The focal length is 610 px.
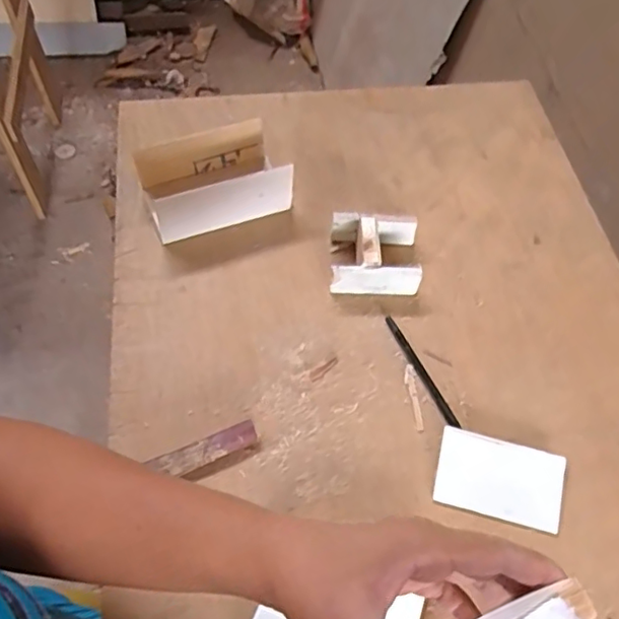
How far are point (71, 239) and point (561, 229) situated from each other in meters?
1.275

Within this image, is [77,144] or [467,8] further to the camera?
[77,144]

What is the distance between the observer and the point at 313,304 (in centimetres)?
60.6

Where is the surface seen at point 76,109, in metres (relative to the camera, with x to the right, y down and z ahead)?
(-0.704, -0.606, 1.839)

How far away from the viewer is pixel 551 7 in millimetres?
1025

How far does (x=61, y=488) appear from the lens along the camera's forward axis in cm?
34.3

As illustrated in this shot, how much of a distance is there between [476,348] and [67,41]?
6.246 ft

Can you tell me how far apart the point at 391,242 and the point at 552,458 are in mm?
257

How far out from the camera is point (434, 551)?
0.288 metres

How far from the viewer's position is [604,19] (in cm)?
89.7

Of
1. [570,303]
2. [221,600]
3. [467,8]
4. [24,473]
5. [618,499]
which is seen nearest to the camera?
[24,473]

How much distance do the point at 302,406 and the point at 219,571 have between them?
0.829 feet

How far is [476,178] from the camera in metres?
0.701

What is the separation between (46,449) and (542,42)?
3.382 ft

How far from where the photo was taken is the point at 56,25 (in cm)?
193.6

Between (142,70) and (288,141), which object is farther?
(142,70)

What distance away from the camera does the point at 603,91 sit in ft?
2.977

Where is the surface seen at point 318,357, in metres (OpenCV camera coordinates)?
(0.008, 0.045, 0.571)

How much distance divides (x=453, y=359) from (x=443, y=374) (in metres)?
0.020

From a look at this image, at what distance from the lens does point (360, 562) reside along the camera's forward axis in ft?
0.931

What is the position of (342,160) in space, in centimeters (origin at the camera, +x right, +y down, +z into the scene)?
(3.8, -17.2, 70.3)

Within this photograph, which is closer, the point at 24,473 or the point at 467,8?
the point at 24,473

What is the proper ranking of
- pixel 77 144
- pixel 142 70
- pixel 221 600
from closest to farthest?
pixel 221 600 < pixel 77 144 < pixel 142 70
